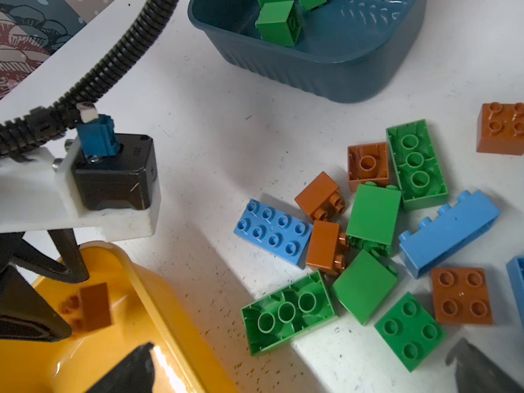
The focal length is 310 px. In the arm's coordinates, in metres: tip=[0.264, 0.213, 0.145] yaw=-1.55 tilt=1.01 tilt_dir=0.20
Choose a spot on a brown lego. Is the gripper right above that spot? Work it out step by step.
Brown lego: pixel (503, 120)
Spot straight below the gripper: (357, 364)
Offset right in the image ≈ 0.128 m
Offset up in the image ≈ 0.150 m
Image right, in the arm's axes = (cos(yaw), sin(yaw)) = (cos(-1.55), sin(-1.55)) = (0.021, -1.000)
Image up, in the arm's axes = (-sin(yaw), cos(yaw)) = (1.000, 0.021)
Move = offset right · image right + offset up · image up = 0.128 · (0.021, -1.000) + 0.150 · (1.000, 0.021) = (0.153, -0.125) m
Target = tip + move = (0.264, 0.213) + (0.153, -0.125) = (0.417, 0.088) m
Distance to move = √(0.153² + (-0.125)²) = 0.198 m
Lined up (within 0.02 m)? 0.198 ≥ 0.02, so no
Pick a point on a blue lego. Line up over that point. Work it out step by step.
Blue lego: pixel (464, 221)
Spot straight below the gripper: (357, 364)
Offset right in the image ≈ 0.081 m
Offset up in the image ≈ 0.074 m
Image right, in the arm's axes = (cos(yaw), sin(yaw)) = (cos(-1.55), sin(-1.55)) = (0.021, -1.000)
Image up, in the arm's axes = (-sin(yaw), cos(yaw)) = (1.000, 0.021)
Move = offset right · image right + offset up · image up = 0.081 · (0.021, -1.000) + 0.074 · (1.000, 0.021) = (0.076, -0.079) m
Target = tip + move = (0.264, 0.213) + (0.076, -0.079) = (0.340, 0.134) m
Distance to move = √(0.076² + (-0.079)²) = 0.110 m
Lined up to begin with (within 0.02 m)? 0.110 ≥ 0.02, so no
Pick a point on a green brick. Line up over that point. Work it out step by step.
Green brick: pixel (419, 176)
Spot straight below the gripper: (357, 364)
Offset right in the image ≈ 0.061 m
Offset up in the image ≈ 0.116 m
Image right, in the arm's axes = (cos(yaw), sin(yaw)) = (cos(-1.55), sin(-1.55)) = (0.021, -1.000)
Image up, in the arm's axes = (-sin(yaw), cos(yaw)) = (1.000, 0.021)
Move = offset right · image right + offset up · image up = 0.061 · (0.021, -1.000) + 0.116 · (1.000, 0.021) = (0.117, -0.059) m
Target = tip + move = (0.264, 0.213) + (0.117, -0.059) = (0.381, 0.154) m
Distance to move = √(0.117² + (-0.059)²) = 0.131 m
Lined up to begin with (within 0.02 m)? 0.131 ≥ 0.02, so no
